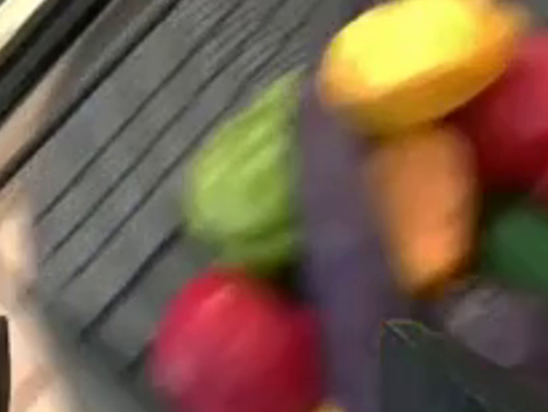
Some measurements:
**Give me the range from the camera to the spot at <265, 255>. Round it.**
approx. 14 inches

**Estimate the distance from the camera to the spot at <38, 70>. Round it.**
approx. 16 inches

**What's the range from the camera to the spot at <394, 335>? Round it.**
approx. 4 inches

